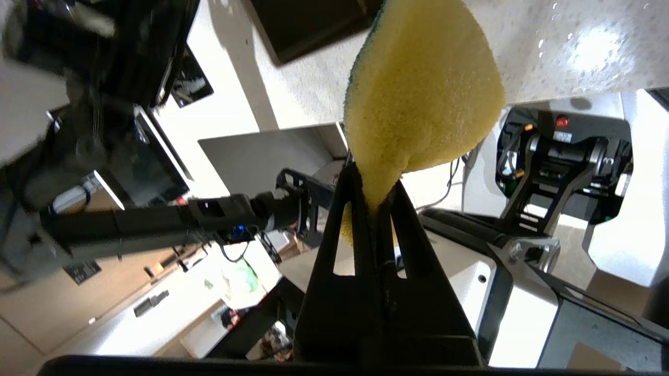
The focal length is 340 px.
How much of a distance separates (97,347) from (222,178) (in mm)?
2384

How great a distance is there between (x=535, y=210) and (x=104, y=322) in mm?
3236

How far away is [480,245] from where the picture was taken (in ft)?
1.601

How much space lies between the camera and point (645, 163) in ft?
2.586

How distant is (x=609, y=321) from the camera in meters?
0.361

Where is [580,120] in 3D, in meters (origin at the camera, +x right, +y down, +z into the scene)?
(0.605, -0.170, 0.828)

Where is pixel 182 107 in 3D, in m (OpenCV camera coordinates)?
(-0.451, -0.238, 0.976)

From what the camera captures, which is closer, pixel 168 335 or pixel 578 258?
pixel 578 258

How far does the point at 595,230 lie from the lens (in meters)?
0.958

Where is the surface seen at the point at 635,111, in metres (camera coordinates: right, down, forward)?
(0.666, -0.173, 0.742)

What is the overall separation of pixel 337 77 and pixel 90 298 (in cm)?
319.3

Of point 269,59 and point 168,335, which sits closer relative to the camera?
point 269,59

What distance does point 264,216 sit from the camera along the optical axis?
658 mm

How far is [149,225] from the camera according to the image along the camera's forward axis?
0.490m

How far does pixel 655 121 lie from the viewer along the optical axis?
2.380 ft

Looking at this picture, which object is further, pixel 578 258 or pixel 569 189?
pixel 578 258

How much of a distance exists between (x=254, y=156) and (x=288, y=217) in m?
0.721

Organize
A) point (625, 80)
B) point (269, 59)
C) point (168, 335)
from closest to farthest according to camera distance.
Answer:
point (625, 80) → point (269, 59) → point (168, 335)

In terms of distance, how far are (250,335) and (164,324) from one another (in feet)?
9.938

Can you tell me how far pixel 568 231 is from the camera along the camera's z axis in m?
1.084

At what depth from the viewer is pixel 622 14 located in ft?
0.693

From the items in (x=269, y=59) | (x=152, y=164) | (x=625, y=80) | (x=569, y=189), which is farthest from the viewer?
(x=152, y=164)

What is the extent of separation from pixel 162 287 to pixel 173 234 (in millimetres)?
2883
